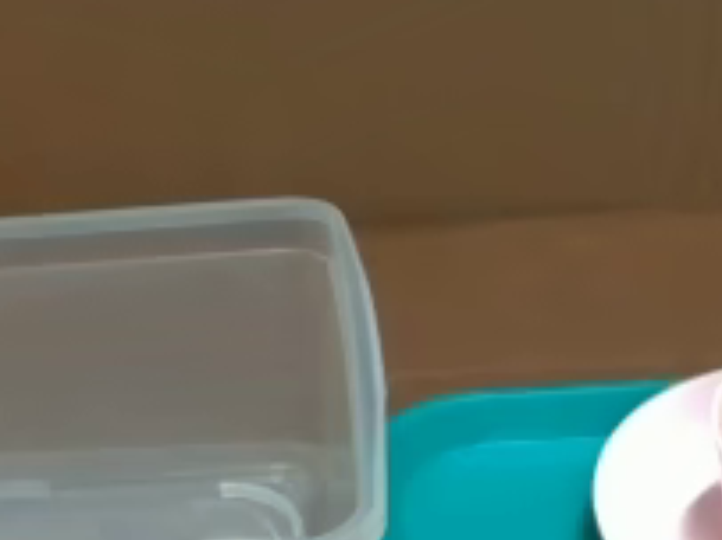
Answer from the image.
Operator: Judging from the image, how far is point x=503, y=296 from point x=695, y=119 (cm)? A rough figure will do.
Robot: 14 cm
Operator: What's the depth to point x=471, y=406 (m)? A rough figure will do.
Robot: 0.42 m
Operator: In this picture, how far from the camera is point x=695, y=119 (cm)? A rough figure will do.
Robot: 60 cm
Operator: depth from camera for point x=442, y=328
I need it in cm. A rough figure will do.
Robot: 52 cm
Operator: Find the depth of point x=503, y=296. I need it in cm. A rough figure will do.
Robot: 54 cm
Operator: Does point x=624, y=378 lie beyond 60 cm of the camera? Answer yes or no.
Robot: no
